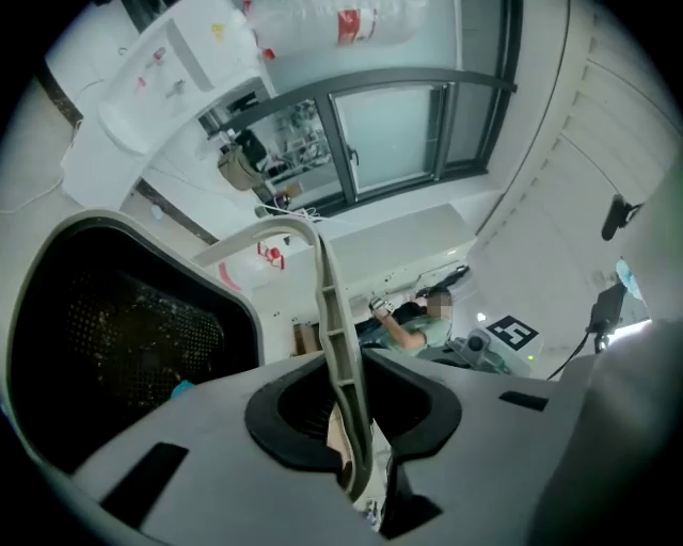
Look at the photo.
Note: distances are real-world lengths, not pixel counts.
The point at (347, 249) lies at a distance from the point at (438, 192) of about 3.2 ft.
The point at (347, 249) appears at a camera distance of 4.1 ft.
The point at (410, 273) lies at roughly 4.1 ft from the camera.
